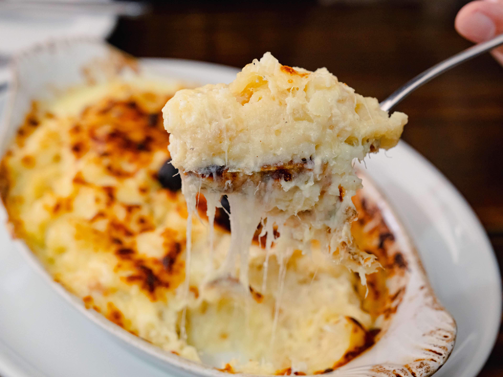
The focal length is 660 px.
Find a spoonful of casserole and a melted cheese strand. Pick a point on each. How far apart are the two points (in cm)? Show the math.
Spoonful of casserole: at (279, 159), depth ≈ 19.1 cm
Melted cheese strand: at (187, 257), depth ≈ 21.6 cm
Gap across the image ≈ 4.2 cm
Depth gap = 21.6 − 19.1 = 2.5 cm
Straight-line distance = √(gap across the image² + depth gap²) = √(4.2² + 2.5²) = 4.9 cm
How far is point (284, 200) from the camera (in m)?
0.20
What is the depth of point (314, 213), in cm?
20.4
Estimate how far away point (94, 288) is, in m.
0.22
